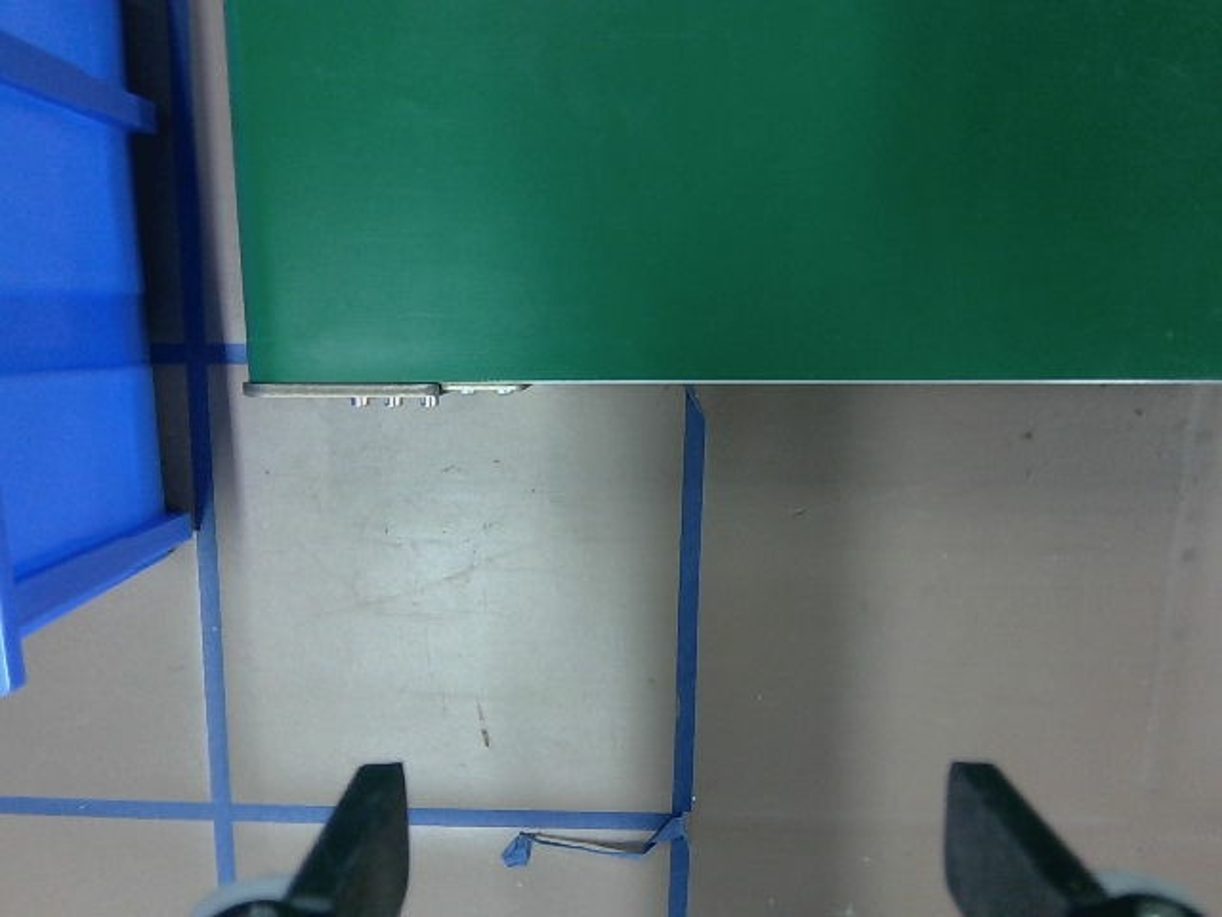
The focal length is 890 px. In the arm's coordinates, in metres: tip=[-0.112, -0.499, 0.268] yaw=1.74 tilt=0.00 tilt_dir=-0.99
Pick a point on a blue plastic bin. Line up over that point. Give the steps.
Blue plastic bin: pixel (86, 520)
Spot straight below the gripper: (648, 514)
Gap right in the image: about -0.233 m
Gap up in the image: about 0.014 m
Image right, in the arm's axes = (cos(yaw), sin(yaw)) = (cos(1.74), sin(1.74)) = (-0.168, 0.986)
Image up, in the arm's axes = (-sin(yaw), cos(yaw)) = (-0.986, -0.168)
Move = gap right * image right + gap up * image up = -0.233 * (-0.168, 0.986) + 0.014 * (-0.986, -0.168) = (0.025, -0.232) m
Goal = tip + move = (-0.112, -0.499) + (0.025, -0.232) = (-0.087, -0.731) m
Length of the move = sqrt(0.025^2 + (-0.232)^2) = 0.233 m
Lined up already (within 0.02 m)? 0.233 >= 0.02, so no
